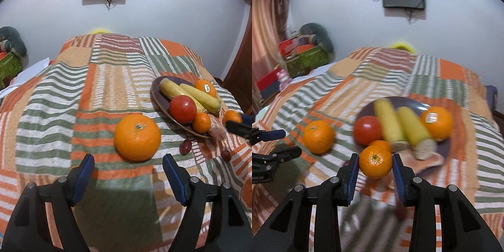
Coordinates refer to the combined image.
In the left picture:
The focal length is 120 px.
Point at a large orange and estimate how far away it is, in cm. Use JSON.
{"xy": [137, 137], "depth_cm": 14.1}
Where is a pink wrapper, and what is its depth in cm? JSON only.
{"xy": [218, 128], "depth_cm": 17.1}
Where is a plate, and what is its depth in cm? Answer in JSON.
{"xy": [157, 95], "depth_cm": 22.3}
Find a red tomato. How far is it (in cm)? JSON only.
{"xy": [183, 109], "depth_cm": 17.6}
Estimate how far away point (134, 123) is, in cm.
14.9
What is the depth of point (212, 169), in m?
0.16
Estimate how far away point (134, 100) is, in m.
0.23
